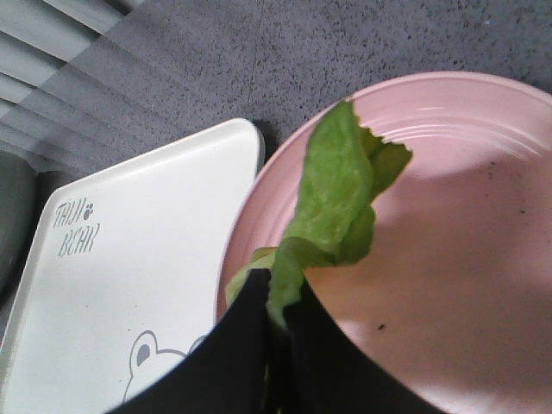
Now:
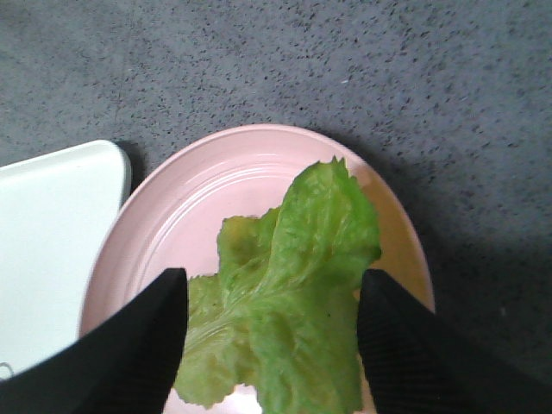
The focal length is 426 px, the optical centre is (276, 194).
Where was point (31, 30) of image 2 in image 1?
[171, 33]
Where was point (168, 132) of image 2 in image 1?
[300, 106]
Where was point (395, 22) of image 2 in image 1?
out of view
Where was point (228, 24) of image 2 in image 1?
out of view
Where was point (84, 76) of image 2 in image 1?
[218, 66]
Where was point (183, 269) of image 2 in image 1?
on the gripper
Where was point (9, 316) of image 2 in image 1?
[152, 288]
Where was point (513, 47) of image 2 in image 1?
out of view
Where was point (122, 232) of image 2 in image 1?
[259, 201]
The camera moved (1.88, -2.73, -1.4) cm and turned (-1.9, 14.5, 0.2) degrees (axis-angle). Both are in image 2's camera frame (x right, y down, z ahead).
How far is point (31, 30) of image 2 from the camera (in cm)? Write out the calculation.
Match in image 1: (171, 33)
Lens distortion: small
With the camera's turn undone = (171, 33) rotated by (1.9, -14.5, -0.2) degrees = (43, -1)
Disparity in y = -1 − 30 = -31 px
Pixels from centre = -1 − 194 = -195 px
Depth = (focal length × move down − pixels from centre × move ahead) / disparity = (426 × (-2.73) − (-195) × (-1.4)) / (-31) = (-1162.98 − 273) / (-31) = -1435.98 / (-31) = 46.3 cm
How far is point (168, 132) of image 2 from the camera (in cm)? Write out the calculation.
Match in image 1: (300, 106)
Lens distortion: small
With the camera's turn undone = (300, 106) rotated by (1.9, -14.5, -0.2) degrees = (190, 89)
Disparity in y = 89 − 132 = -43 px
Pixels from centre = 89 − 194 = -105 px
Depth = (focal length × move down − pixels from centre × move ahead) / disparity = (426 × (-2.73) − (-105) × (-1.4)) / (-43) = (-1162.98 − 147) / (-43) = -1309.98 / (-43) = 30.5 cm
